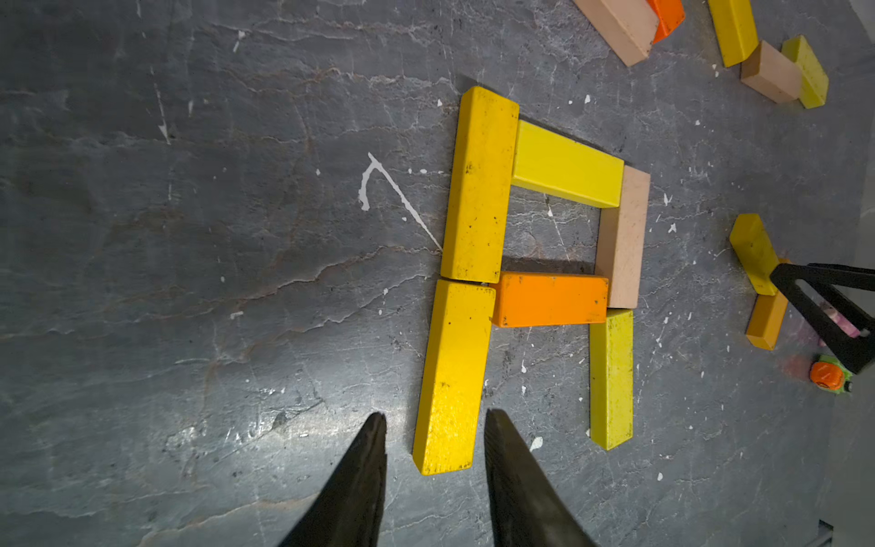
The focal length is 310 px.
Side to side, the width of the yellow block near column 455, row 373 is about 3.2 centimetres.
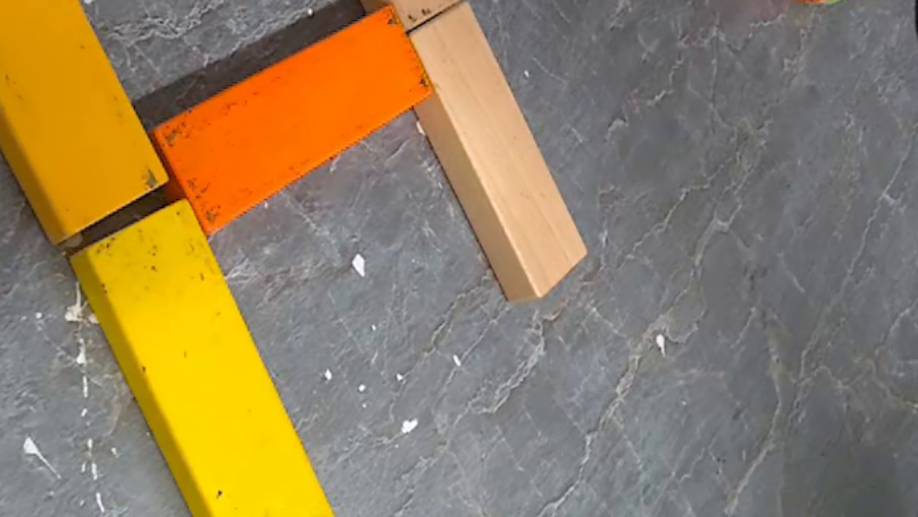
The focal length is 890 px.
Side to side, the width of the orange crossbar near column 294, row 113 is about 2.9 centimetres.
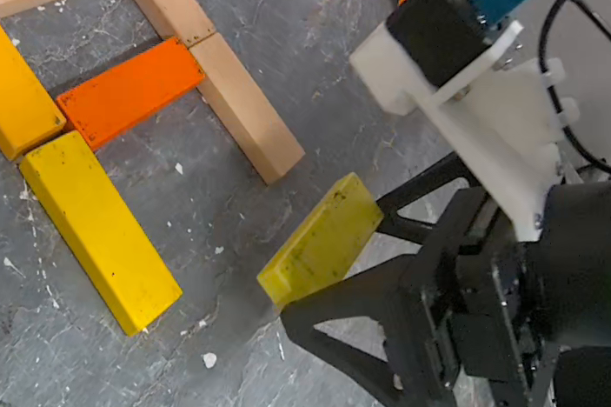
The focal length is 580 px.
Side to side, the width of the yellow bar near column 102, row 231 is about 3.2 centimetres.
